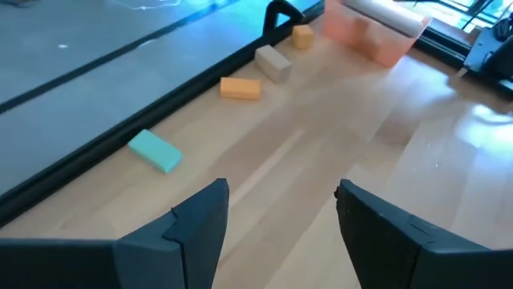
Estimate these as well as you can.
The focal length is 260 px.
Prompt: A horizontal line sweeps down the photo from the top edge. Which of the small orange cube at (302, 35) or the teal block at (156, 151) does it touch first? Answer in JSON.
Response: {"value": "the small orange cube"}

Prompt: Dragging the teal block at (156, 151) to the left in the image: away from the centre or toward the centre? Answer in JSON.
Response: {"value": "away from the centre"}

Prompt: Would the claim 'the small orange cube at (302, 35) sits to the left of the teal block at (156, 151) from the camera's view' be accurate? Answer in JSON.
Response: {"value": "no"}

